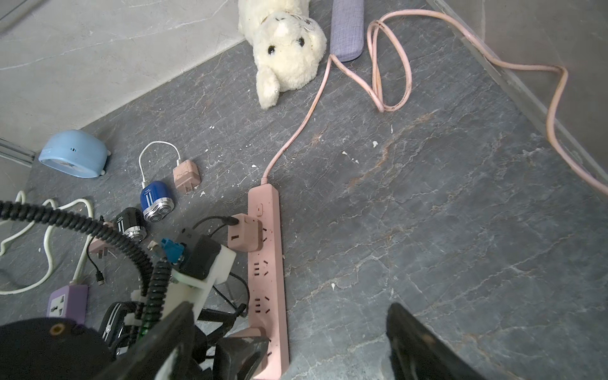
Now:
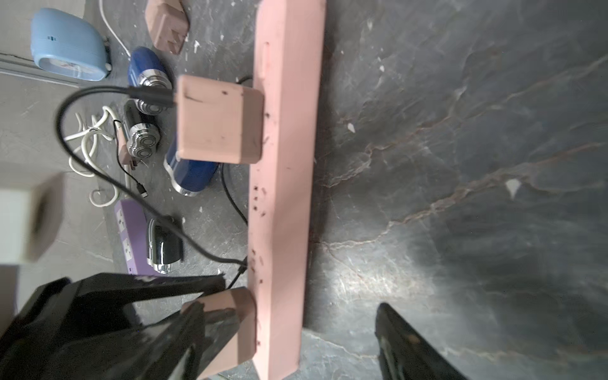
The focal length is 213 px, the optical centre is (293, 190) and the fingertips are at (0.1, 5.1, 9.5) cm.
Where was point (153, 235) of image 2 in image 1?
[116, 318]
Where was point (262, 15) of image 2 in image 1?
[251, 197]
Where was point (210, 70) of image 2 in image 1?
[209, 209]
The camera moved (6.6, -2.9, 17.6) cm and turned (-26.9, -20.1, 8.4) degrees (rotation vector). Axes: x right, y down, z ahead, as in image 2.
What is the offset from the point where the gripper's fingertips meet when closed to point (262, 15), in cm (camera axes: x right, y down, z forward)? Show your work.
Same point in image 1: (251, 197)
Lens distortion: small, but non-square pixels can throw off triangulation
Depth by eye ≈ 12.2 cm
Right of the camera ≈ -1.7 cm
Down from the camera ≈ -9.4 cm
From the fingertips = (right, down, depth) - fingertips = (-1.7, -9.4, 12.2) - (0.1, 5.1, 9.5) = (-1.8, -14.5, 2.7) cm
Would closing now pinch that exact spot? no
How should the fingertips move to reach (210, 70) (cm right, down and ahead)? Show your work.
Same point in image 1: (209, 209)
Lens distortion: small
Corrected for the turn = (209, 209) rotated by (26.9, 20.1, -8.4) degrees = (282, 113)
Shift in x = 282 - 210 = 72 px
Pixels from centre = 282 - 293 = -11 px
Depth = (focal length * move right - pixels from centre * move ahead) / shift = (213 * 6.6 - (-11) * 17.6) / 72 = (1405.8 - (-193.6)) / 72 = 1599.4 / 72 = 22.2 cm
Right of the camera ≈ -8.6 cm
Down from the camera ≈ -11.6 cm
From the fingertips = (right, down, depth) - fingertips = (-8.6, -11.6, 22.2) - (0.1, 5.1, 9.5) = (-8.7, -16.7, 12.7) cm
Would closing now pinch that exact spot? no
